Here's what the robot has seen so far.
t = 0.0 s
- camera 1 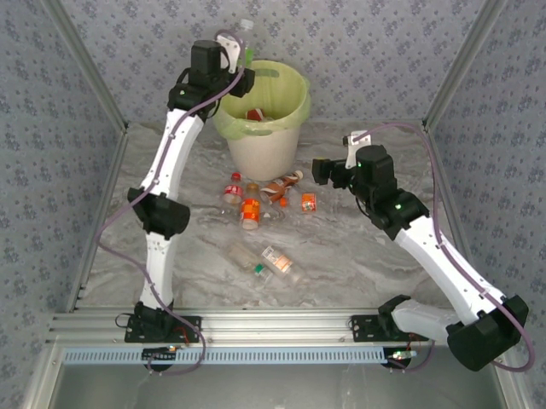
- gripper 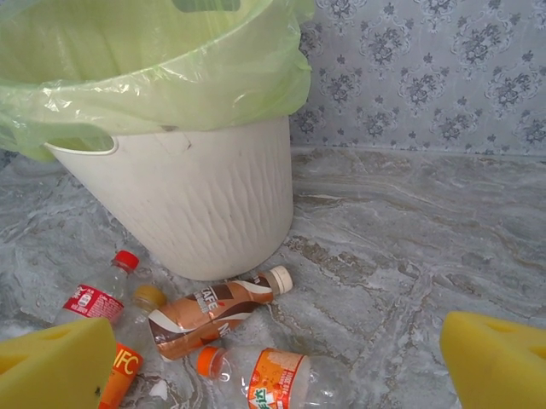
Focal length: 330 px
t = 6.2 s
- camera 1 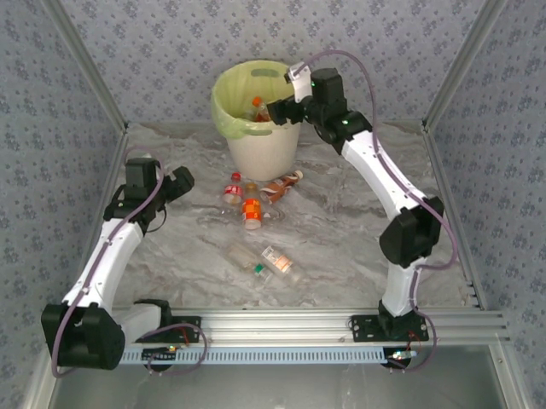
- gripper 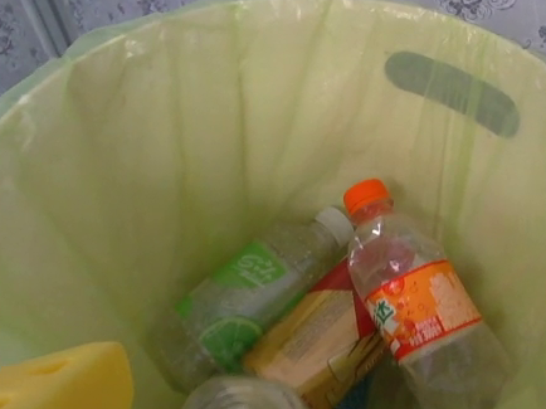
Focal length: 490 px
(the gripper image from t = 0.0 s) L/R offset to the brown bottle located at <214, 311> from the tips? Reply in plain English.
Seen from the wrist camera, the brown bottle located at <214, 311> is offset from the fingertips by 6.4 cm to the left.
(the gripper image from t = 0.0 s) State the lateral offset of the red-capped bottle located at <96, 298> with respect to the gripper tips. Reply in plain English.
Measured left/right from the fingertips, the red-capped bottle located at <96, 298> sits 20.6 cm to the left.
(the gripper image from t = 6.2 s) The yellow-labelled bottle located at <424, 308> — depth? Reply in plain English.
The yellow-labelled bottle located at <424, 308> lies at roughly 27.5 cm from the camera.
